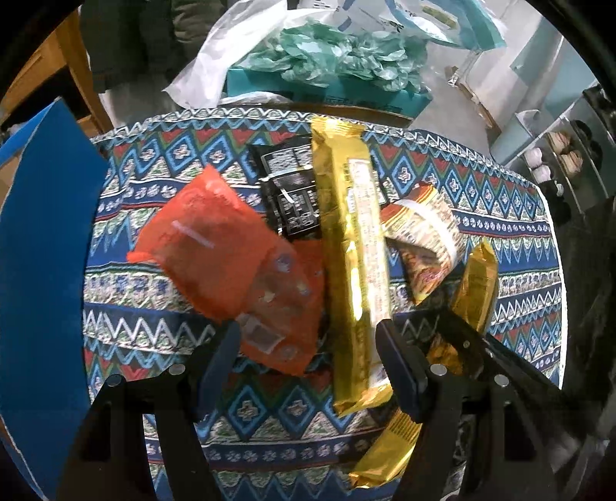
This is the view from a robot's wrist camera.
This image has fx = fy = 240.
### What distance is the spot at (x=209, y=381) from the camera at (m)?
0.071 m

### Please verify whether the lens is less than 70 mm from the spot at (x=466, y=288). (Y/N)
N

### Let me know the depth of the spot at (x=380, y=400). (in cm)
14.3 cm

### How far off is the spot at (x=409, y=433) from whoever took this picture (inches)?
4.4 in

